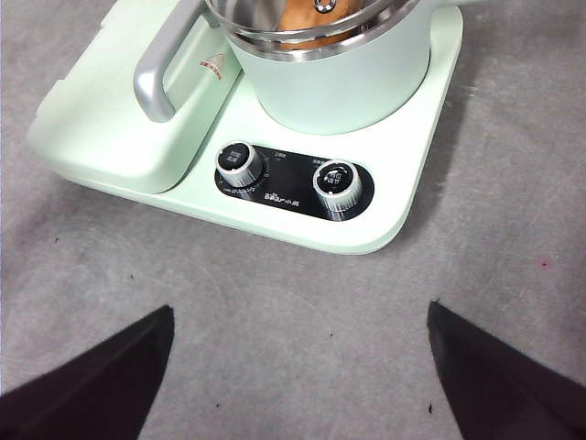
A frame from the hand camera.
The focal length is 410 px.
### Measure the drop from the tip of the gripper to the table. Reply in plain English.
The drop is 20.3 centimeters.

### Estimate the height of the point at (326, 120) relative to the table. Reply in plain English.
It's 7.3 centimeters up.

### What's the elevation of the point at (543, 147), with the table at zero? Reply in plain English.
Its height is 0.0 centimeters.

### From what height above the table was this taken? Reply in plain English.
It's 32.2 centimeters up.

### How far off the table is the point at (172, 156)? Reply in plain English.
Its height is 7.7 centimeters.

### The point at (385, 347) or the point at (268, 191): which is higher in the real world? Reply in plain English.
It's the point at (268, 191).

